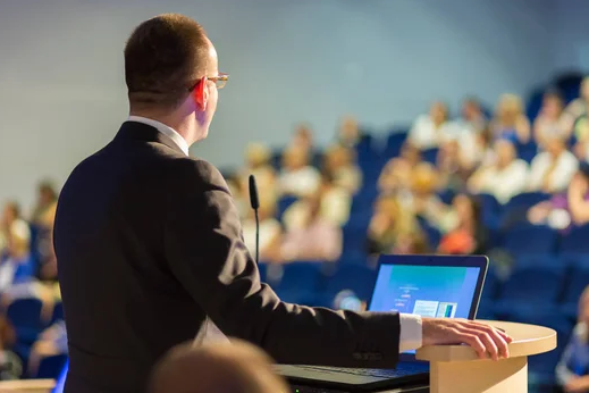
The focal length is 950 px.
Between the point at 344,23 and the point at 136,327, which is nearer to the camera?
the point at 136,327

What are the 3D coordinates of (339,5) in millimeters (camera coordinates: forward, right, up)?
(12073, 576, 2429)

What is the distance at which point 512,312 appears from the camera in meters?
6.00

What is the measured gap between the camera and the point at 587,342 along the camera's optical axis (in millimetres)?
4926

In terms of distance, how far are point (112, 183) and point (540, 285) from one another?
512 centimetres

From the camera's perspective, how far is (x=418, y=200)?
8123 mm

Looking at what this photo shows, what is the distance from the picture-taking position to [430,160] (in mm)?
9721

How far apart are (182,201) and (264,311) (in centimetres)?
22

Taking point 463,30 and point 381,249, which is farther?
point 463,30

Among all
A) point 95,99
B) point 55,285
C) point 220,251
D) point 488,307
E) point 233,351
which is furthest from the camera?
point 95,99

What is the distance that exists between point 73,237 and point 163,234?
21 centimetres

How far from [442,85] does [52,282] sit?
666cm

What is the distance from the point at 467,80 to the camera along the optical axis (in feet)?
42.5

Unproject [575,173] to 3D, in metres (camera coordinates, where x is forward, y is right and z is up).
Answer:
(7.14, 2.11, 0.17)

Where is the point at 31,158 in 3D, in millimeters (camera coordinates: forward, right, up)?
(10003, -2779, 401)

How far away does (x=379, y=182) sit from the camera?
30.4ft

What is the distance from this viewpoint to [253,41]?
1140 cm

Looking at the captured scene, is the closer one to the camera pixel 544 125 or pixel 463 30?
pixel 544 125

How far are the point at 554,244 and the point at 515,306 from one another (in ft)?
3.13

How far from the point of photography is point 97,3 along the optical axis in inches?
404

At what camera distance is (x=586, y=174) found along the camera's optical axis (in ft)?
23.3

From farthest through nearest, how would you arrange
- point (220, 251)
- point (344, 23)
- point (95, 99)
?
point (344, 23)
point (95, 99)
point (220, 251)

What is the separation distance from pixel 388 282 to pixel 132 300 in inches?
27.0
